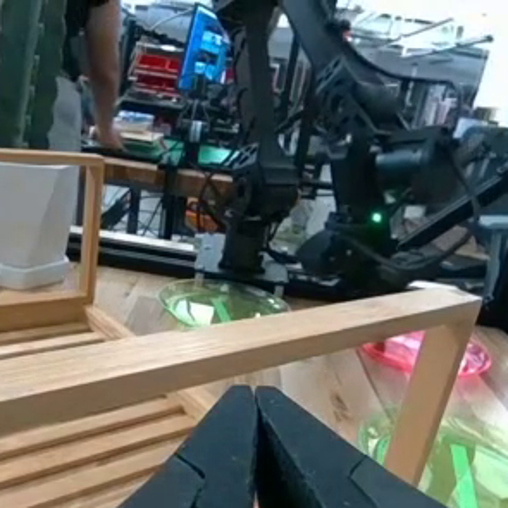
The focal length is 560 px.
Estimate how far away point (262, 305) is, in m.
0.700
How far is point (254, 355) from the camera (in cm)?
18.6
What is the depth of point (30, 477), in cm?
35.4
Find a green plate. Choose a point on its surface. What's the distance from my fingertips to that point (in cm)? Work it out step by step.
Where the fingertips would meet: pixel (260, 411), depth ≈ 11.0 cm
Green plate: pixel (210, 302), depth ≈ 69.2 cm
Ahead = object depth - fingertip depth = 69.2 - 11.0 = 58.2 cm
Right of the fingertips ≈ -0.7 cm
Down from the fingertips ≈ -3.4 cm
Straight-line distance = √(ahead² + right² + down²) = √(58.2² + (-0.7)² + (-3.4)²) = 58.3 cm
